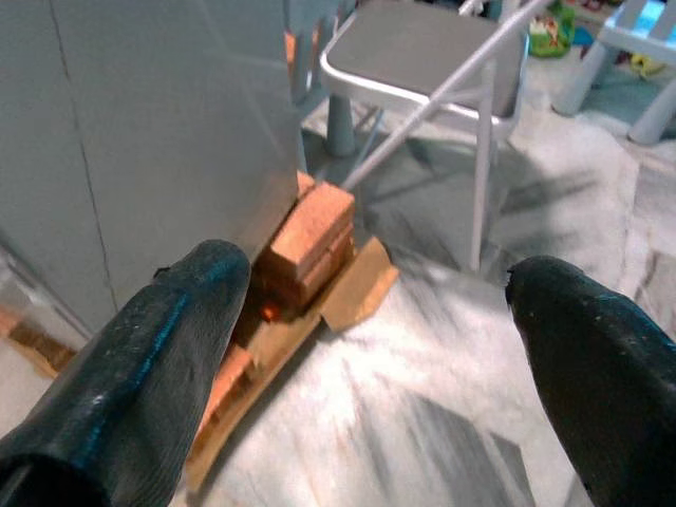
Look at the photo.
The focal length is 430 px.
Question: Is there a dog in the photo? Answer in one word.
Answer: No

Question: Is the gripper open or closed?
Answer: The gripper is open.

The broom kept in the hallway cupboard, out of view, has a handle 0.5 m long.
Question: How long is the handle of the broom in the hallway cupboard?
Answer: 0.5 m long

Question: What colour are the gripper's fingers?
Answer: The gripper's fingers are black.

Question: i need the depth for the spot at (137,115)
Use inches. Answer in JSON.
Answer: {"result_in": 15.5}

